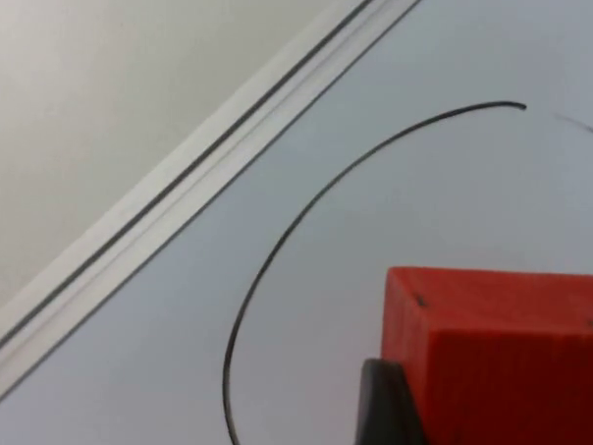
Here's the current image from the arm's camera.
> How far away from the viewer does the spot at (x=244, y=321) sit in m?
0.15 m
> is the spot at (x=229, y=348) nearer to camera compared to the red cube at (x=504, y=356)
no
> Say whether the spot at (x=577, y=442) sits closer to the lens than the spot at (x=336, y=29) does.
yes
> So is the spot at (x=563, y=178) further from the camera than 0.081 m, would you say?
yes
